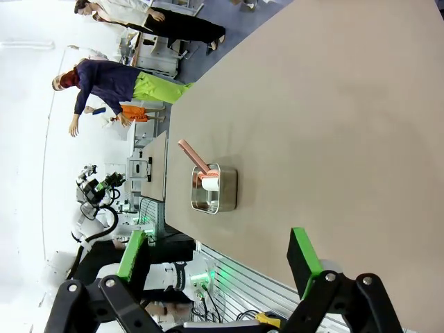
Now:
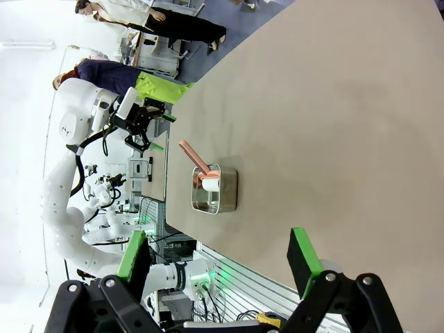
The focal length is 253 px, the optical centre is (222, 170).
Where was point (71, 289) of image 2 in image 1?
on the gripper
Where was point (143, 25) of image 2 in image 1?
[143, 25]
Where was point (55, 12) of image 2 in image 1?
[55, 12]
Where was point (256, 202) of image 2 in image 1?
[256, 201]
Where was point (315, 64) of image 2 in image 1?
[314, 63]
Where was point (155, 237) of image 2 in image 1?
[155, 237]
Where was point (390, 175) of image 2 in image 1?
[390, 173]
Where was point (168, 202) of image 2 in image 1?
[168, 202]
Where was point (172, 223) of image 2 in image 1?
[171, 223]
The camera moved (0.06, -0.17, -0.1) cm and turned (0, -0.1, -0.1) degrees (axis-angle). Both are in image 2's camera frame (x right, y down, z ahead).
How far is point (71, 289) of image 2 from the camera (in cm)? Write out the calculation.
In image 1: it moves with the camera, so can't triangulate
Depth: about 8.1 cm
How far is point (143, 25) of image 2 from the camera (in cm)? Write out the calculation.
In image 1: (143, 25)
Lens distortion: too large to triangulate
Depth: about 217.7 cm
